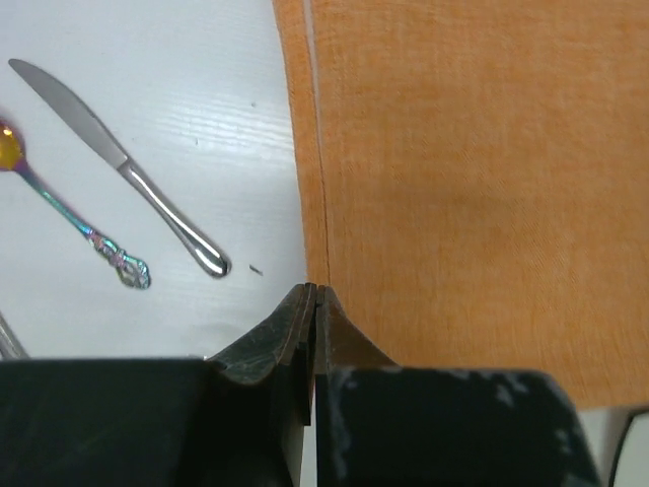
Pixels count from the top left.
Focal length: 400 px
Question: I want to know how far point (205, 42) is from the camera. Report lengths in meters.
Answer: About 0.25 m from the camera.

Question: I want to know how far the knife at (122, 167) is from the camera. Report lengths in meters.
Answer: About 0.26 m from the camera.

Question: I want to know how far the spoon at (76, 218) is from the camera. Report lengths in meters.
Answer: About 0.27 m from the camera.

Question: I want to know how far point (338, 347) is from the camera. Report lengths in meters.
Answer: About 0.09 m from the camera.

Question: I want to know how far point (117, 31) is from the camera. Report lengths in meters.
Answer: About 0.25 m from the camera.

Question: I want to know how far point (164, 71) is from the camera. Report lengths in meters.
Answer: About 0.25 m from the camera.

